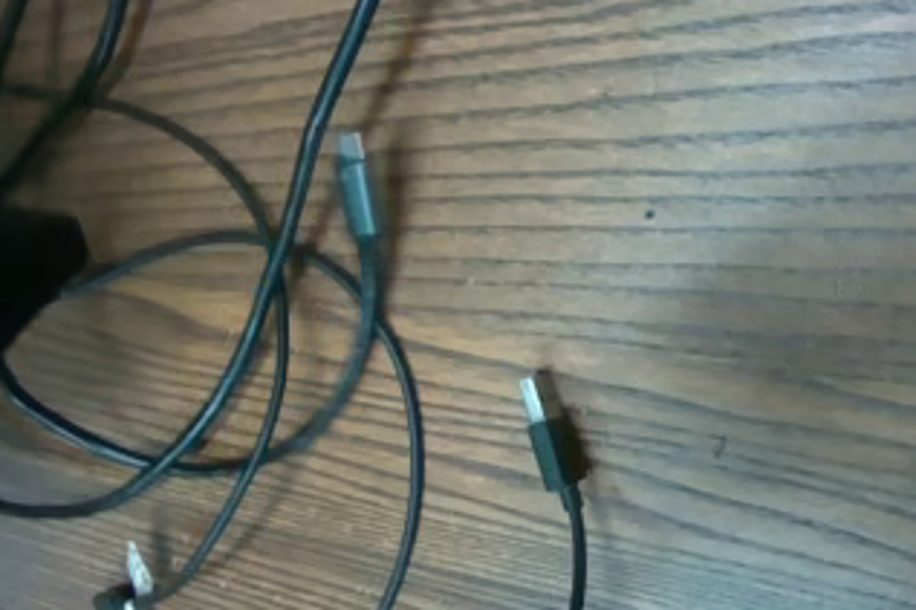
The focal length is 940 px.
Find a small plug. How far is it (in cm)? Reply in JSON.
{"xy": [550, 423], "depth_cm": 25.0}
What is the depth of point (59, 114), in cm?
29.6
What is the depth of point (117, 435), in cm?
31.5
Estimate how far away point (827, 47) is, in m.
0.215
